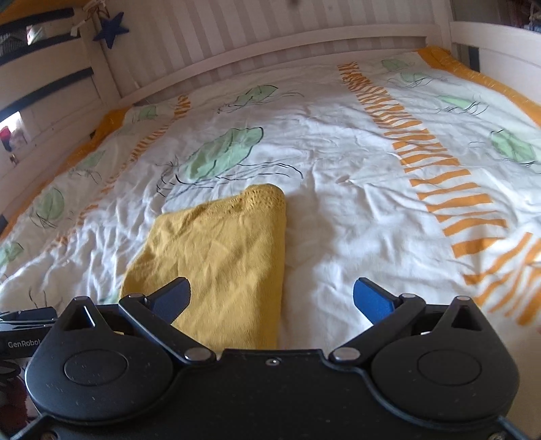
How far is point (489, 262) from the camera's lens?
0.186 m

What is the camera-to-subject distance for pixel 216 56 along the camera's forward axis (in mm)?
1078

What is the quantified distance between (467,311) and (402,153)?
365 millimetres

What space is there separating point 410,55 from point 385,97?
607 mm

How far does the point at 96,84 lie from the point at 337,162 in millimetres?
1506

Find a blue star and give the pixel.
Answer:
(112, 28)

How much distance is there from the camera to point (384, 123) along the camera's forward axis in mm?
483

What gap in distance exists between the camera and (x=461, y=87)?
51.3cm

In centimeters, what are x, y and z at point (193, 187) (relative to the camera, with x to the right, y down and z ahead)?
(-16.8, -7.2, 50.7)

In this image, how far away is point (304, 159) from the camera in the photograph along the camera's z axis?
440 millimetres

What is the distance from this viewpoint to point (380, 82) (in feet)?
2.355

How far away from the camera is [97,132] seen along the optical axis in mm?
1052

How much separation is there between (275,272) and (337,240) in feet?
0.269

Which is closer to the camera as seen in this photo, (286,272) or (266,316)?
(266,316)

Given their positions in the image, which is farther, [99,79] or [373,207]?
[99,79]

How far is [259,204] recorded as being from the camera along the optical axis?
31.3 centimetres

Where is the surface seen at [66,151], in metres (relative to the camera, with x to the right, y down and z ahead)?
(-1.022, -0.347, 0.896)

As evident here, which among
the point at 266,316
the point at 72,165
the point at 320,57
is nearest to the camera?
the point at 266,316
